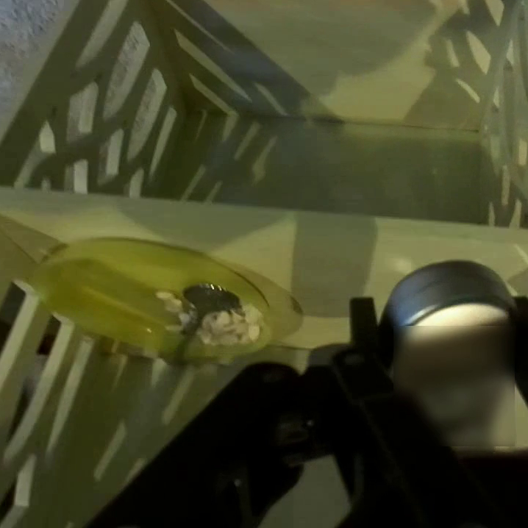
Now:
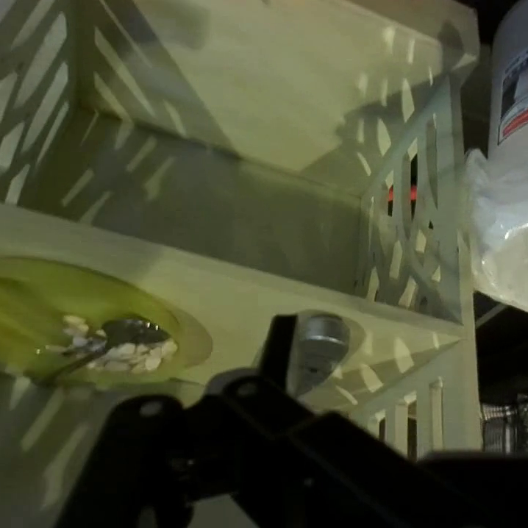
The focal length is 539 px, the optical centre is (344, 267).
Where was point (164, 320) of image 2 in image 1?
[235, 284]
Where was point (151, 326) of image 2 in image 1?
[215, 288]
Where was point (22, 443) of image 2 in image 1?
[163, 417]
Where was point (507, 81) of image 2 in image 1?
out of view
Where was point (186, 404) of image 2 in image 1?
[300, 371]
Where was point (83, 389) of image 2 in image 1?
[210, 364]
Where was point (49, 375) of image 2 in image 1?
[176, 353]
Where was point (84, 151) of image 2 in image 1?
[196, 150]
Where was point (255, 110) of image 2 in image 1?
[337, 65]
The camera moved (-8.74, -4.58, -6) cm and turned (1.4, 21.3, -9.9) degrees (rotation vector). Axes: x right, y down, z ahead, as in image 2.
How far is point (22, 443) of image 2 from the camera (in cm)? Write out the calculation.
Match in image 1: (163, 417)
Lens distortion: small
With the camera's turn undone = (163, 417) rotated by (-1.4, -21.3, 9.9) degrees = (-142, 408)
Shift in x = -142 - 22 = -164 px
Pixels from centre = -142 - 344 = -486 px
Depth = (focal length * move right - pixels from centre * move ahead) / shift = (539 * (-8.74) - (-486) * (-6)) / (-164) = (-4710.86 - 2916) / (-164) = -7626.86 / (-164) = 46.5 cm
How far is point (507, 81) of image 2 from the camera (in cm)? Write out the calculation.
Match in image 1: out of view, so can't triangulate
Estimated depth: about 53.6 cm
